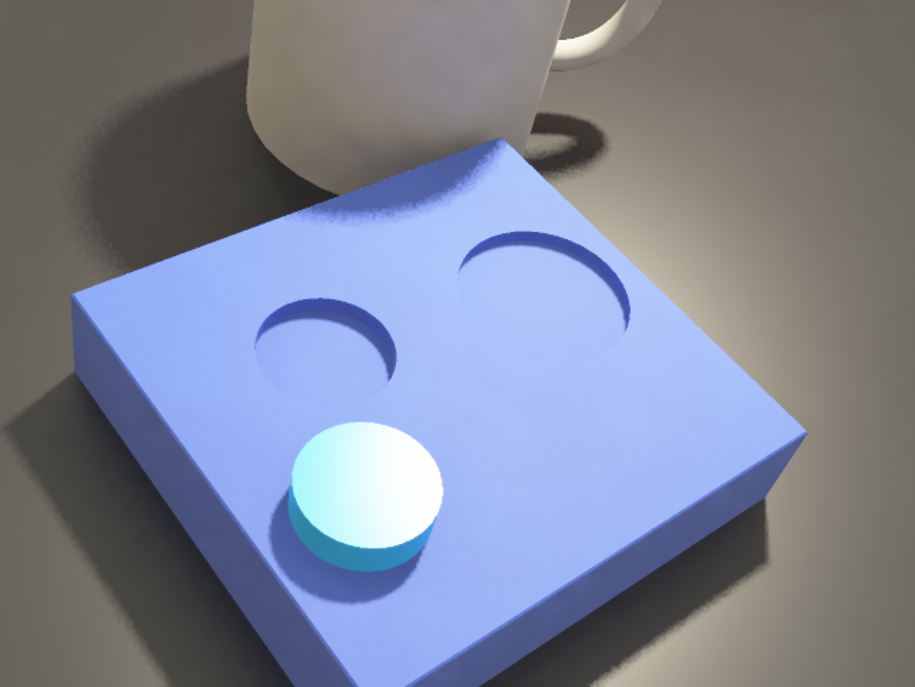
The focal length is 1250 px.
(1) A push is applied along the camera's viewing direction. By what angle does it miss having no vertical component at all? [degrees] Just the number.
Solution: 47
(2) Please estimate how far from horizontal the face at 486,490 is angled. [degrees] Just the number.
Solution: 0
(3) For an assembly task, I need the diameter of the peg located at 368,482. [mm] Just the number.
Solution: 31
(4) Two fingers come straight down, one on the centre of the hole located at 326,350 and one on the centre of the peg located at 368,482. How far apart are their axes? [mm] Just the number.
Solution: 44
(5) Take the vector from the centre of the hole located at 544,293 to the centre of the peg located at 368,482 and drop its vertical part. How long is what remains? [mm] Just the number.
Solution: 83
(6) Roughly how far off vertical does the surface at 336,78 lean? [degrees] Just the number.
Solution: 0
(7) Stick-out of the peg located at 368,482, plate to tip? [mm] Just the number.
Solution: 9
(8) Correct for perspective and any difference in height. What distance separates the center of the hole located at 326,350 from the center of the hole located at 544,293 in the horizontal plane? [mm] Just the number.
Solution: 61
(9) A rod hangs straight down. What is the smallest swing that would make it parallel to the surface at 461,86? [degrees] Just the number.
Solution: 0
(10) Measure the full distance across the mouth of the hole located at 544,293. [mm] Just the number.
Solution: 45
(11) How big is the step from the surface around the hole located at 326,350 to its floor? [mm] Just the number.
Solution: 5
